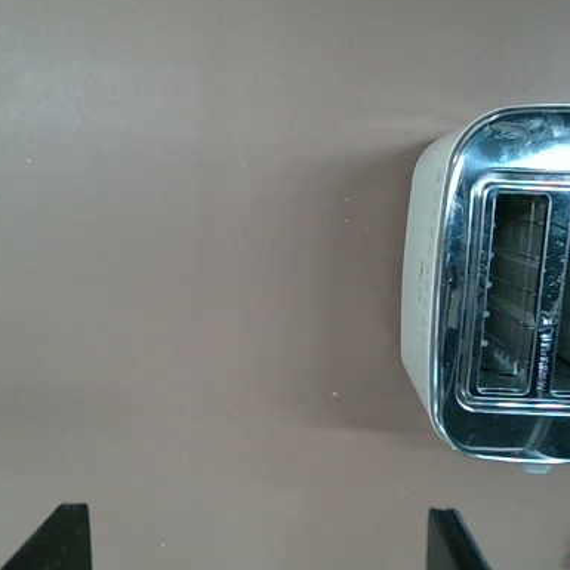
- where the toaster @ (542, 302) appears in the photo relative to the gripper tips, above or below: above
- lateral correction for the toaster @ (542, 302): right
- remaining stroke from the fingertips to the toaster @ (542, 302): 238 mm
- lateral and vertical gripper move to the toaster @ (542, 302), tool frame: right: 181 mm, then up: 39 mm
